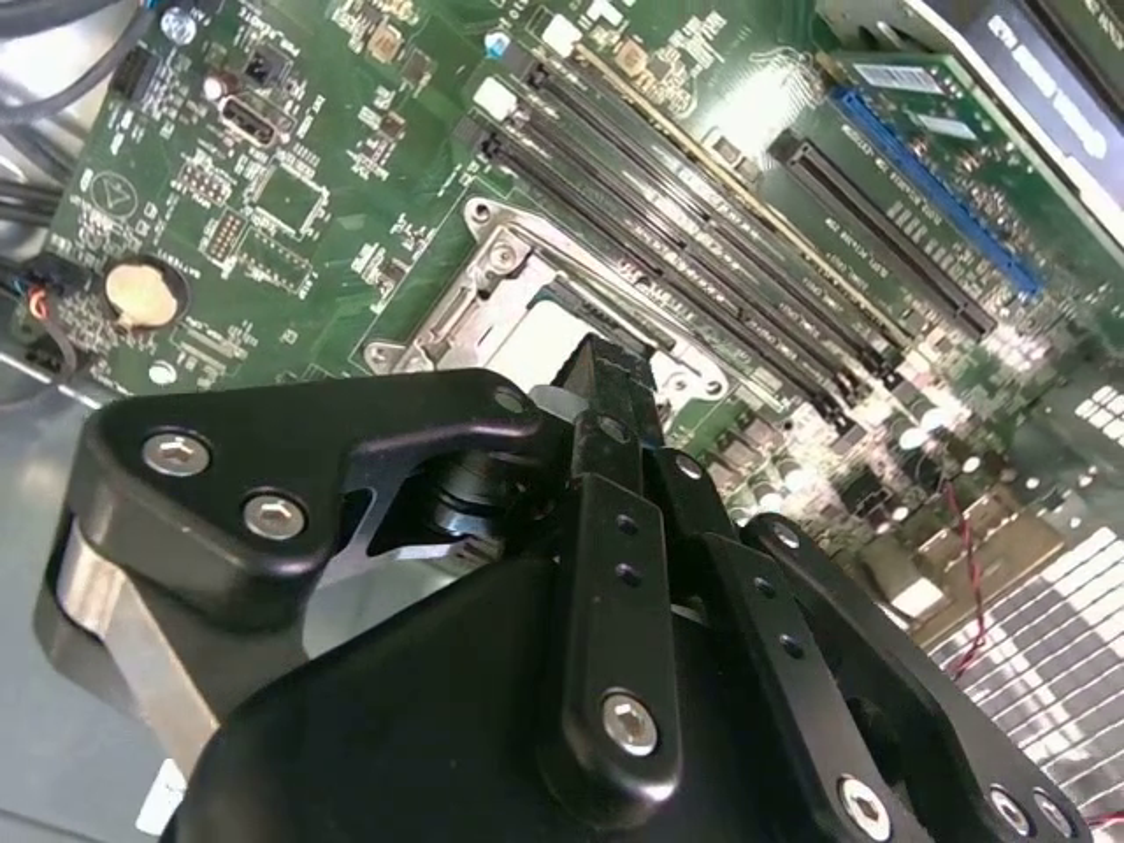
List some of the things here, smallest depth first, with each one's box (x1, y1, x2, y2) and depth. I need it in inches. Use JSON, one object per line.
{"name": "black memory slot", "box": [771, 132, 998, 341], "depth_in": 7.5}
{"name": "green motherboard", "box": [47, 0, 1124, 550], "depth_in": 8.6}
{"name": "black memory slot", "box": [522, 123, 859, 402], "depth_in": 8.7}
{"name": "red wire", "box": [945, 481, 987, 681], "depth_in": 9.2}

